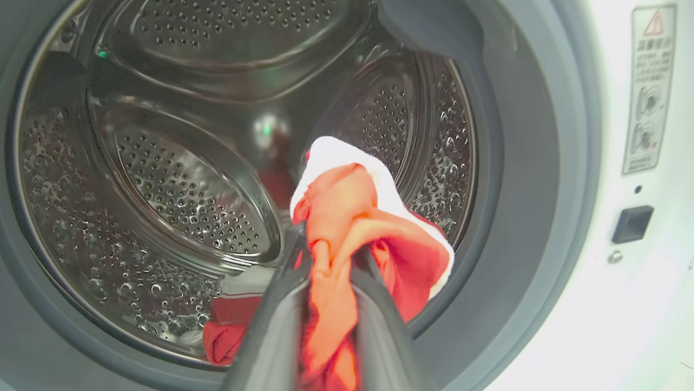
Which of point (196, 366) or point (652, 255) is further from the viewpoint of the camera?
point (196, 366)

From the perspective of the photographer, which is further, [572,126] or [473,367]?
[473,367]

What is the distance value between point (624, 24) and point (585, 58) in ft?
0.068

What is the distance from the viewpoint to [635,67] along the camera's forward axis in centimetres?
11.5

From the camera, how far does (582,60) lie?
10.6 centimetres

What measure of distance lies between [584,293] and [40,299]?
30.2 cm

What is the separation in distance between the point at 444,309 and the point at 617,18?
0.559ft

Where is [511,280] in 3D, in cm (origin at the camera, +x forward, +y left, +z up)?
(16.4, -8.4, -4.4)

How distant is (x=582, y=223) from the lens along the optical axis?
138mm

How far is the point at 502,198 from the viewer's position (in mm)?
158

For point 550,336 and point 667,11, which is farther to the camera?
point 550,336

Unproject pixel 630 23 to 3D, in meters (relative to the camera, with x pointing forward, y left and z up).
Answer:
(0.107, -0.102, 0.062)

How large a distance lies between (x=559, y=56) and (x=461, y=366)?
163 mm

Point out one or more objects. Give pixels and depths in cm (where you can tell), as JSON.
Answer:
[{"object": "grey gasket", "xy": [515, 148], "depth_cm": 13.9}, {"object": "steel drum", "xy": [182, 180]}]

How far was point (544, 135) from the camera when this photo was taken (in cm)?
12.3

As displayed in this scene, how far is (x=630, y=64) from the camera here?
0.114 meters

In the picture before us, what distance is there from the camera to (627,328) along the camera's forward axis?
17.9cm

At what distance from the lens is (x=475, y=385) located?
173mm
